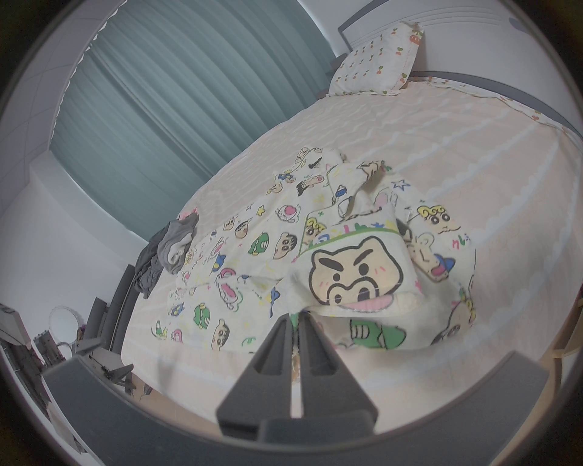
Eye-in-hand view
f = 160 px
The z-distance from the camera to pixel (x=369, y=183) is 8.2 in.
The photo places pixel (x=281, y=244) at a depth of 9.8 in.
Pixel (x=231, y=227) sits 14.6 in from the camera.
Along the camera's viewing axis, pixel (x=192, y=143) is 50.1 in out.
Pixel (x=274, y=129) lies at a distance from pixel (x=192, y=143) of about 35.4 in.
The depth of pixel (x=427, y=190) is 6.2 in.
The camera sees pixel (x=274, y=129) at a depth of 40.9 in.
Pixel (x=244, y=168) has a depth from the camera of 29.0 in.
